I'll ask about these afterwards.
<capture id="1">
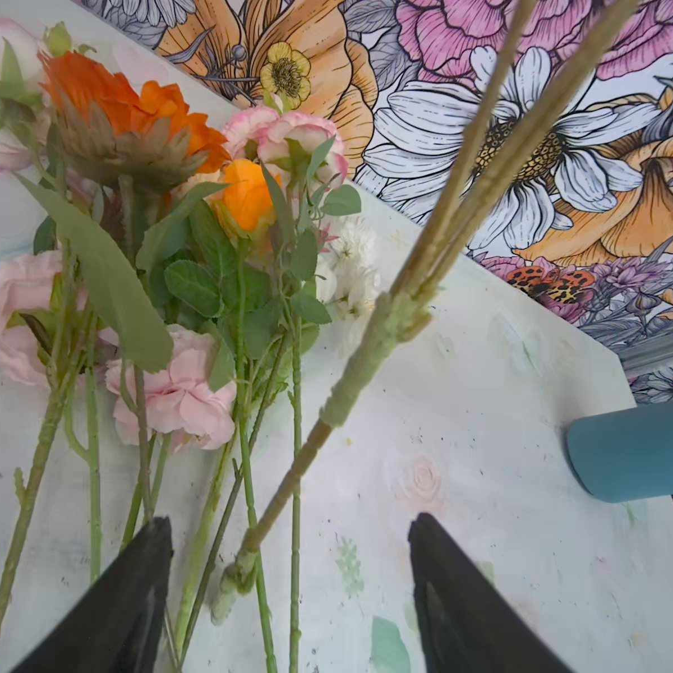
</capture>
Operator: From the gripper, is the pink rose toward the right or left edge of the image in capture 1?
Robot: left
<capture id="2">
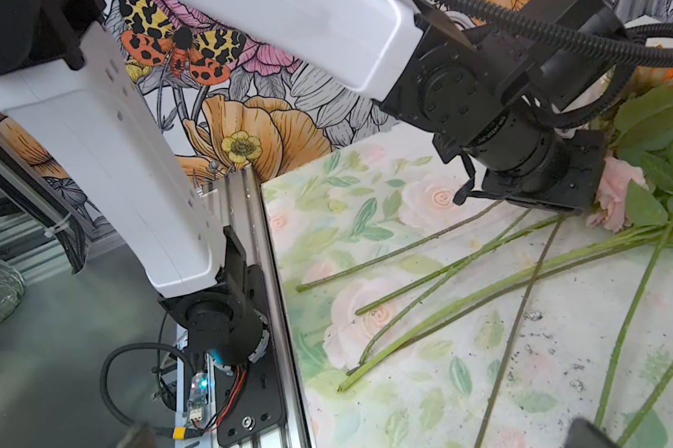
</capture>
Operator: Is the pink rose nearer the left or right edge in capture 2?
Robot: right
